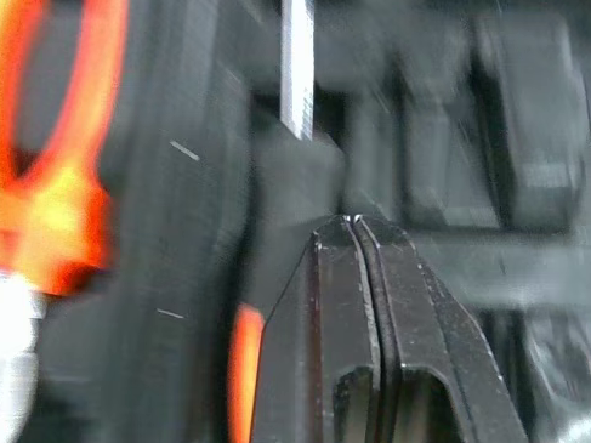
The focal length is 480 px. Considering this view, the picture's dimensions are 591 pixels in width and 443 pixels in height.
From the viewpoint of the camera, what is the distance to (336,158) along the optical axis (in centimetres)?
11.3

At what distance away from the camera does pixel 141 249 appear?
0.341 feet

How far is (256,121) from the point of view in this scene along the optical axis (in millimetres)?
115

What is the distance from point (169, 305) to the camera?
0.10 m

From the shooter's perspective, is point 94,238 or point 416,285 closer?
point 416,285

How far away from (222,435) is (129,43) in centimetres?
9.2

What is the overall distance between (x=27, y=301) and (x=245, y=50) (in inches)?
3.01

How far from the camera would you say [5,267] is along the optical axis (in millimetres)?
107

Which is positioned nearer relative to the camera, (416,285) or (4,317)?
(416,285)

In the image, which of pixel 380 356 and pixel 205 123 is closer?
pixel 380 356

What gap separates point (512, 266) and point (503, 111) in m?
0.04

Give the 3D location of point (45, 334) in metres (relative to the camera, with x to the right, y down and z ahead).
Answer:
(-0.052, 0.023, 0.101)

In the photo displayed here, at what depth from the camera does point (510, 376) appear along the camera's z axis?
0.331 ft

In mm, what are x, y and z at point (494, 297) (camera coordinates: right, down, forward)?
(45, 17, 107)

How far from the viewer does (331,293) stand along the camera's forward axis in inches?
2.65

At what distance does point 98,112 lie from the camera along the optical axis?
0.11 metres

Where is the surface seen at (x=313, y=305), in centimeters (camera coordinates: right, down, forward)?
(0.3, 1.2, 6.8)

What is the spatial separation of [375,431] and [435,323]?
1.6cm

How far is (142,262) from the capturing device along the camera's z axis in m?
0.10

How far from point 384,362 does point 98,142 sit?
0.274 feet

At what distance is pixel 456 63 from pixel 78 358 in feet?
0.35
